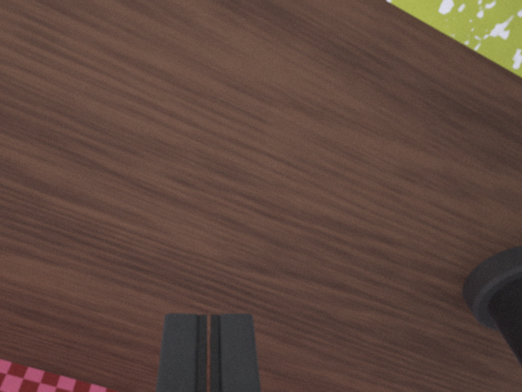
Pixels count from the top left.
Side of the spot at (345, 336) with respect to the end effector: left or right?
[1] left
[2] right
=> [2]
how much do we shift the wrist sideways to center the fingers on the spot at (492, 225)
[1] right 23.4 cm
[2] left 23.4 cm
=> [1]
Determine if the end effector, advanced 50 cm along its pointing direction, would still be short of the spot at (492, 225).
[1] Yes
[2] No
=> [2]
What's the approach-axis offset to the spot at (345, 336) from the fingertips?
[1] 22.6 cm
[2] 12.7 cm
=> [1]
